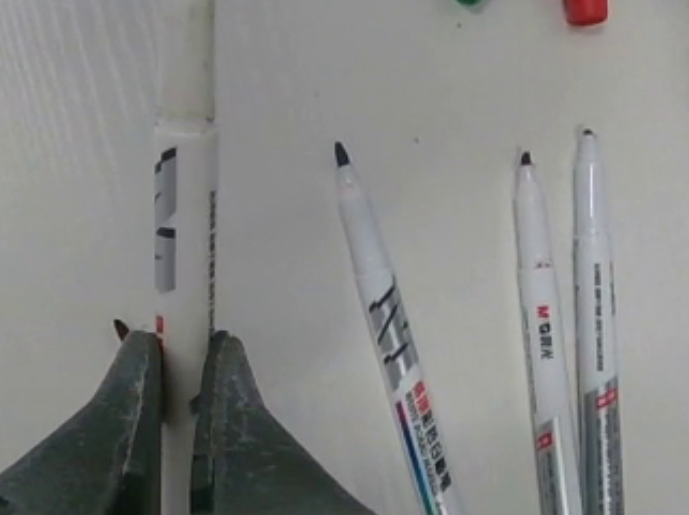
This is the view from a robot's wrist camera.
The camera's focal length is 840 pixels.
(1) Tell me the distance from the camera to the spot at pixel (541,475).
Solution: 24.8 cm.
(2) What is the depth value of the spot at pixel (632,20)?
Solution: 26.9 cm.
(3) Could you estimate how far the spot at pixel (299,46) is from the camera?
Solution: 23.1 cm.
